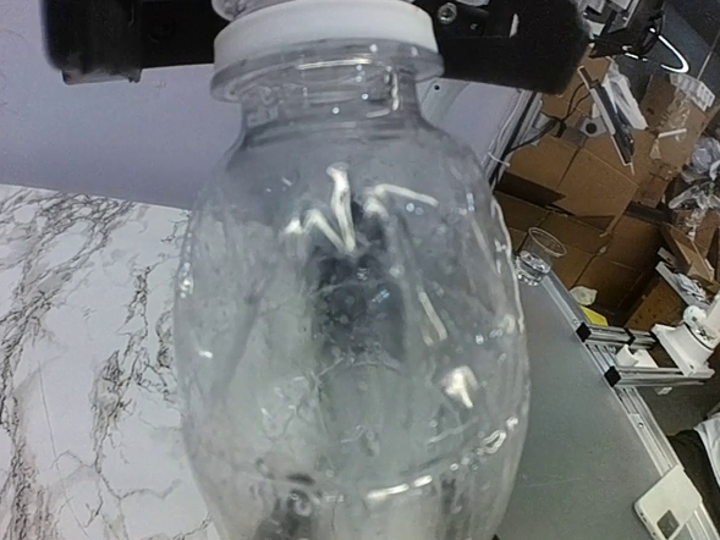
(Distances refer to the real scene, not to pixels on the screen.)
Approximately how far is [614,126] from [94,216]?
2.624 feet

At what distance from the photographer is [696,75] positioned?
2.06 metres

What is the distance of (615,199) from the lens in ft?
7.19

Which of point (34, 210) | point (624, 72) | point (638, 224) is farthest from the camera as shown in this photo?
point (638, 224)

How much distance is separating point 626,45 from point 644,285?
272.6 cm

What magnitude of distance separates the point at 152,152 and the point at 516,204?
193.0 cm

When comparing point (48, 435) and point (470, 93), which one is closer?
point (48, 435)

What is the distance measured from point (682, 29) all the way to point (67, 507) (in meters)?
3.48

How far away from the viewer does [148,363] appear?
36.8 cm

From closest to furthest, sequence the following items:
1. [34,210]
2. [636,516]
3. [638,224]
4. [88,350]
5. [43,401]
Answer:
[43,401] → [88,350] → [636,516] → [34,210] → [638,224]

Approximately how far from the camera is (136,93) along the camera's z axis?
0.53 metres

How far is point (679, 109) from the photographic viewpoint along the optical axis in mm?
1954

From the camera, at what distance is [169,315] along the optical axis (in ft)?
1.40

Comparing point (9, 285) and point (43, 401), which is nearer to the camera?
point (43, 401)

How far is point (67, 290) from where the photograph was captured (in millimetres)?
399

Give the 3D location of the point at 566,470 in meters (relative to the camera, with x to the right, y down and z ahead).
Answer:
(0.252, 0.244, 0.420)

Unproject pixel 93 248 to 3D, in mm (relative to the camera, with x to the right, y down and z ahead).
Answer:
(-351, -31, 467)

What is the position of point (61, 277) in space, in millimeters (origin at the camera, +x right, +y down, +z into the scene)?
(-360, 6, 410)

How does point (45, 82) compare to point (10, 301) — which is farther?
point (45, 82)

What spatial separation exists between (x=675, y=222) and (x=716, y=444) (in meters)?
2.48

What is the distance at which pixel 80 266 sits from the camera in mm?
434

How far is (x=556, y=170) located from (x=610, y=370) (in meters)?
1.70

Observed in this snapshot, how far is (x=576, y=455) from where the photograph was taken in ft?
1.46
